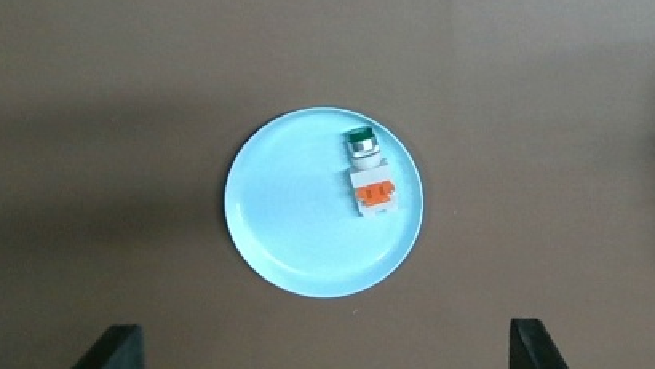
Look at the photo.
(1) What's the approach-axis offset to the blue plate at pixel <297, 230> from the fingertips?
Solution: 0.420 m more.
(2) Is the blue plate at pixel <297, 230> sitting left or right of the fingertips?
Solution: Going by the photo, left.
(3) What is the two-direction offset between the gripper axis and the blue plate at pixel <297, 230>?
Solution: Move 0.059 m to the left and 0.099 m down.
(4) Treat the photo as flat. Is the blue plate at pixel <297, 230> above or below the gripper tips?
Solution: In the photo, the blue plate at pixel <297, 230> is above the gripper tips.
